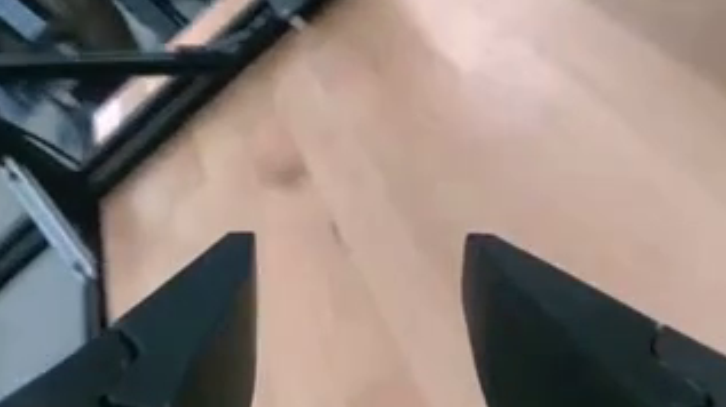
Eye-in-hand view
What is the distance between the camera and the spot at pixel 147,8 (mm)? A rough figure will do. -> 1963mm
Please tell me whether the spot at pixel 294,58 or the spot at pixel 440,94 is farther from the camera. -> the spot at pixel 294,58
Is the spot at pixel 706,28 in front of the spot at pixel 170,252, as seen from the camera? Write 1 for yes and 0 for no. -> 1
